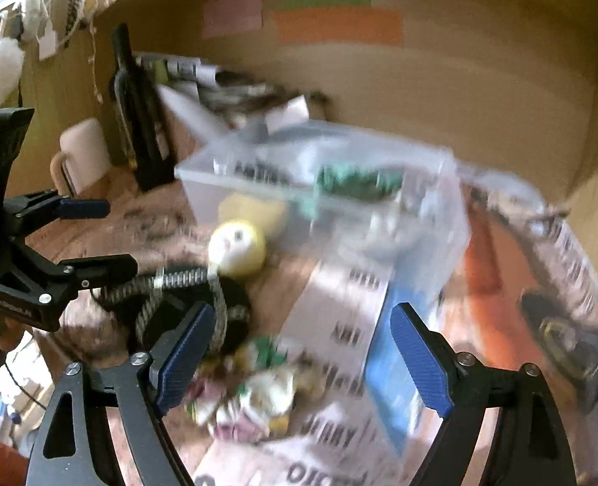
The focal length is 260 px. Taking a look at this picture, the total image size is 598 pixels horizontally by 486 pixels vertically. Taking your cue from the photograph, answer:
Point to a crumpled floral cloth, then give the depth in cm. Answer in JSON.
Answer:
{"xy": [254, 393], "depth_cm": 12.3}

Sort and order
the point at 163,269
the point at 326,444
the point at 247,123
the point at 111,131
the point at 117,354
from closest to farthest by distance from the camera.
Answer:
the point at 326,444
the point at 117,354
the point at 163,269
the point at 247,123
the point at 111,131

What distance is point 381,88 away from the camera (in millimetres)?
315

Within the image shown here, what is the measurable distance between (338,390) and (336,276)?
0.319ft

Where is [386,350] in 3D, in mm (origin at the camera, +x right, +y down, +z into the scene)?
(61, 75, 161)

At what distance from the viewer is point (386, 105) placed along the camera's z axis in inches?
12.92

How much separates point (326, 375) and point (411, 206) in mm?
231

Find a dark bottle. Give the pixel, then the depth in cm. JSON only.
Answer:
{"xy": [139, 109], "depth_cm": 28.6}

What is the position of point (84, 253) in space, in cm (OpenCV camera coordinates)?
(-26.2, 1.3, 23.3)

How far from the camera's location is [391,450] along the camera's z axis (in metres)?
0.10

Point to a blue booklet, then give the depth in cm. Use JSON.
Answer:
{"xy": [396, 376], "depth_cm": 14.4}

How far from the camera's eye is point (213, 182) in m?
0.21

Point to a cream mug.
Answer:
(85, 151)

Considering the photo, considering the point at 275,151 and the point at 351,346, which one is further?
the point at 275,151

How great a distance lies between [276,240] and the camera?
22.7 centimetres

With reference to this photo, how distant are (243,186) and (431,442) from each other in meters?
0.22

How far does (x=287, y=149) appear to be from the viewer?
34.0 centimetres

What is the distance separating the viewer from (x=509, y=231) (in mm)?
259

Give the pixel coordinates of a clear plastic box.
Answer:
(441, 221)

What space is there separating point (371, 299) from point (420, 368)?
119mm

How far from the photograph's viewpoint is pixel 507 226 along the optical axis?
27.1 cm

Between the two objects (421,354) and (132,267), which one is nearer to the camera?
(421,354)
